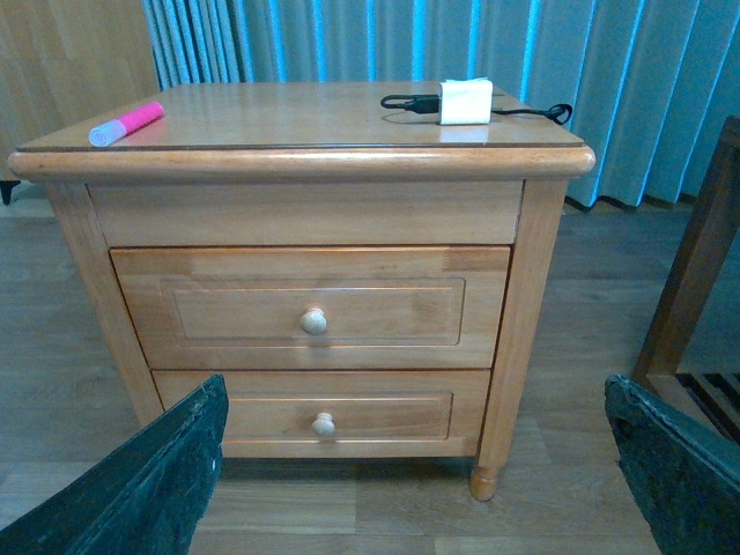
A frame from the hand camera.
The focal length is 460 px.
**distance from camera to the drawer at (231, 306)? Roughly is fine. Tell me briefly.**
45 cm or so.

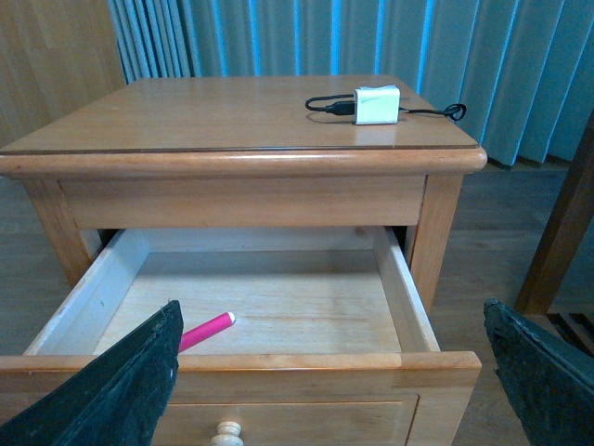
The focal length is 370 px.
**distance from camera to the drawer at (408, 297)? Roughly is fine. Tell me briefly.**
37 cm or so.

